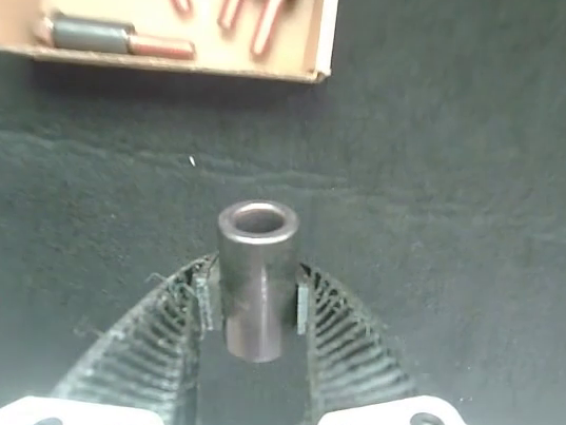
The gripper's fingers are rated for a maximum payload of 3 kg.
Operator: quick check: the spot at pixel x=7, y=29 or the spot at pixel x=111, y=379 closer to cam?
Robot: The spot at pixel x=111, y=379.
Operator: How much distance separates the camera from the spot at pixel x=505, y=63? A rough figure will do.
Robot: 252mm.
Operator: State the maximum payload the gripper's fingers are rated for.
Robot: The gripper's fingers are rated for a maximum payload of 3 kg.
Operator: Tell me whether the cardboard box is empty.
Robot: No, it isn't.
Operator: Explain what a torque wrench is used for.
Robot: A torque wrench is used to tighten nuts and bolts to a specific torque.
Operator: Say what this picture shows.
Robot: A gripper with dark ribbed fingers holds a shiny hollow metal cylinder above a dark surface, with an open cardboard box of copper-coloured metal parts at the top left.
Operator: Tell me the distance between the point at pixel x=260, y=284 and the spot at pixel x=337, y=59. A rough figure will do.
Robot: 173mm.
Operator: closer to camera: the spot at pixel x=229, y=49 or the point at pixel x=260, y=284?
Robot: The point at pixel x=260, y=284.
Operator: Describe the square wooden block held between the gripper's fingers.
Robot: The gripper is actually holding a round, hollow metal cylinder, not a square wooden block.
